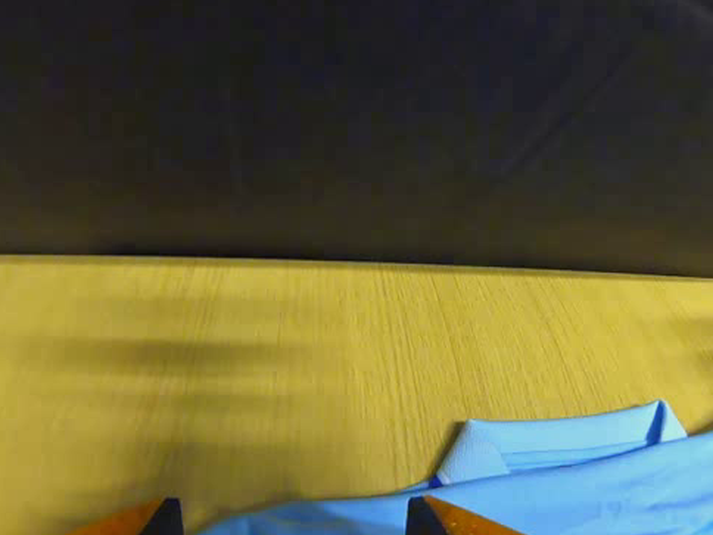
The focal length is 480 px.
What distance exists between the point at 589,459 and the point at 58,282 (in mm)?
377

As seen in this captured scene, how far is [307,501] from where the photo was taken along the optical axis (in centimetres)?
19.9

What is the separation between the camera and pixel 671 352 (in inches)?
12.41

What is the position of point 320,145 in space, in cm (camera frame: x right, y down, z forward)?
(-1.7, -6.7, 22.3)

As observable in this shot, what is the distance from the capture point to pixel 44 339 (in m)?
0.258

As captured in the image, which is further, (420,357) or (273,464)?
(420,357)

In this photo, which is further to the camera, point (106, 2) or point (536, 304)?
point (536, 304)

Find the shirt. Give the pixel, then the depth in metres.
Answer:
(536,495), 0.208 metres

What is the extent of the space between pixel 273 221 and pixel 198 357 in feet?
0.337

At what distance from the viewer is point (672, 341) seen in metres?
0.326

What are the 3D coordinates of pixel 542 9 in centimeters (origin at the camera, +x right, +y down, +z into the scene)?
(8.0, -12.2, 15.8)

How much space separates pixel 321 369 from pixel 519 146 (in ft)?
0.587

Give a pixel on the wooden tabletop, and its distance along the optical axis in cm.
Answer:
(242, 350), 27.6 cm

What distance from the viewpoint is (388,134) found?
221mm

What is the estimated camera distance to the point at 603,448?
0.235 m

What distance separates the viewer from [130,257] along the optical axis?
325 millimetres

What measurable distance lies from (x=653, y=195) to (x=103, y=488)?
37.9 cm

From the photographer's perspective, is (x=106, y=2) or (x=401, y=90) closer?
(x=106, y=2)

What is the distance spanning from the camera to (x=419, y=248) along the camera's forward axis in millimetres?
319
